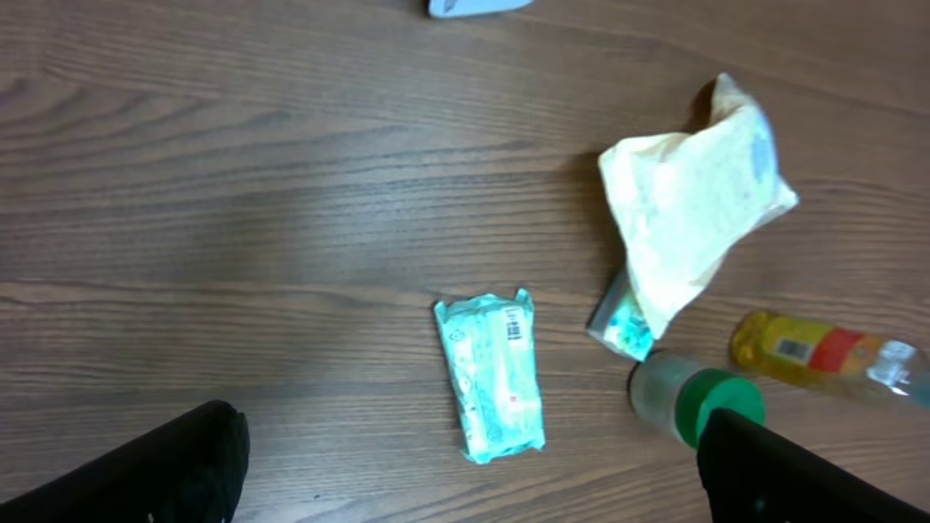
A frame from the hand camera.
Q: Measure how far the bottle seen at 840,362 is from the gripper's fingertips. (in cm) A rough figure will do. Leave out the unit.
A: 41
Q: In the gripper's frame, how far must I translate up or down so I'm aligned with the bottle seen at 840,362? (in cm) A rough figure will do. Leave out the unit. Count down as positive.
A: 16
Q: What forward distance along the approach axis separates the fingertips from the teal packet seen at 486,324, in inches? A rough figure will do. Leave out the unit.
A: 9
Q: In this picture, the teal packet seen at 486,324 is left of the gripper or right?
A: right
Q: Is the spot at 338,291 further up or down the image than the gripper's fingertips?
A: up
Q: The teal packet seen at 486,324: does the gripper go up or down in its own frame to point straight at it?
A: down
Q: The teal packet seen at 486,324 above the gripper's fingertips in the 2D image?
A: yes
